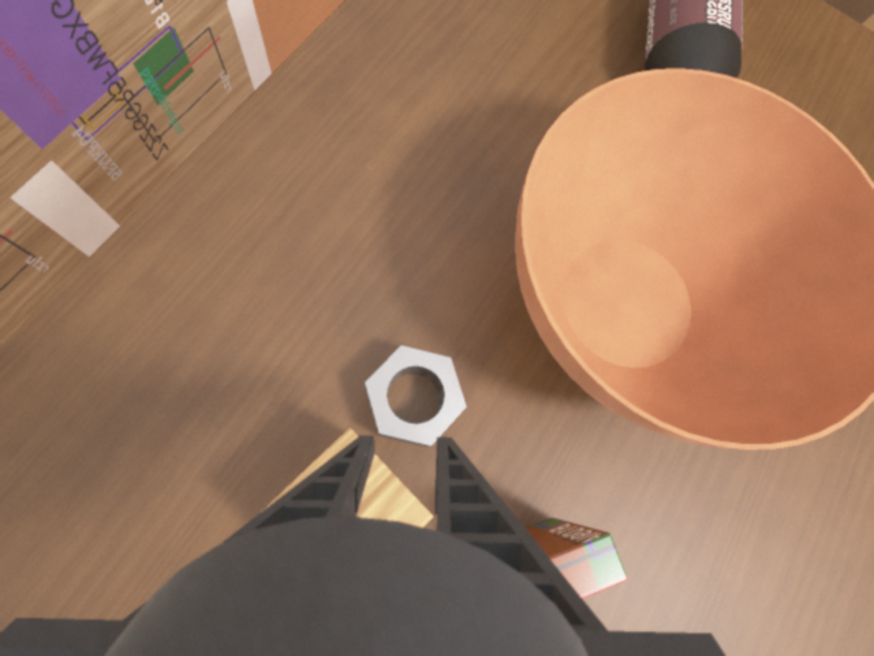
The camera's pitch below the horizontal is 73 deg.
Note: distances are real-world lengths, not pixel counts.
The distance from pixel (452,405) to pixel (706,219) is 6.2 inches.
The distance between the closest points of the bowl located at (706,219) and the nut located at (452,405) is 1.6 inches.
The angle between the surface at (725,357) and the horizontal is 49 deg.
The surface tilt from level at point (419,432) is 0 deg.
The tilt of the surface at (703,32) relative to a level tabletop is 18 deg.
